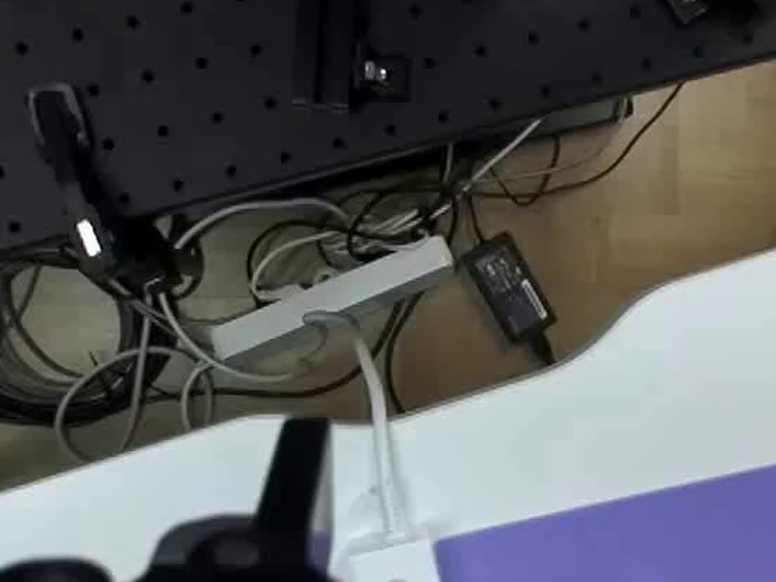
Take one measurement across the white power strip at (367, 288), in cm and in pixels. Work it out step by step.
Real size ~ 31.5 cm
Edge pixels: (214, 352), (450, 254)
Apparent size = sqrt((450 - 214)**2 + (352 - 254)**2) = 256 px
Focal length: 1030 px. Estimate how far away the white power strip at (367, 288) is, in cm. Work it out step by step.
Depth = focal length * real size / apparent size = 1030 * 31.5 / 256 = 126.7 cm
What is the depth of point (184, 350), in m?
1.304
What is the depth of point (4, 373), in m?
1.299
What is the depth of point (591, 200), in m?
1.351
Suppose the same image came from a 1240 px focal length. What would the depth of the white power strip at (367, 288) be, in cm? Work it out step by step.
Depth = focal length * real size / apparent size = 1240 * 31.5 / 256 = 152.6 cm
